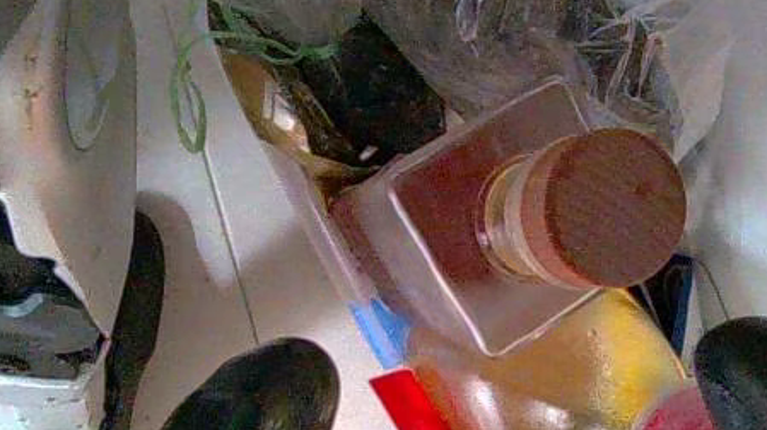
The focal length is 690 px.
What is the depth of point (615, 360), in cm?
18.8
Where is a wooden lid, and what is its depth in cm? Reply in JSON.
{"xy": [605, 198], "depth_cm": 12.0}
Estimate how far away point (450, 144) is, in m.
0.157
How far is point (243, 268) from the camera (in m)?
0.572
